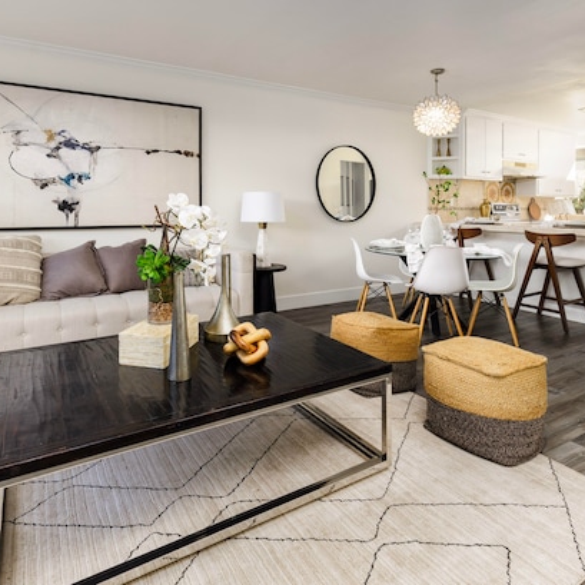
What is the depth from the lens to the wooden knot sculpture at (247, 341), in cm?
185.0
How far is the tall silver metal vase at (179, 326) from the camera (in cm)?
167.6
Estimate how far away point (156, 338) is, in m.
1.85
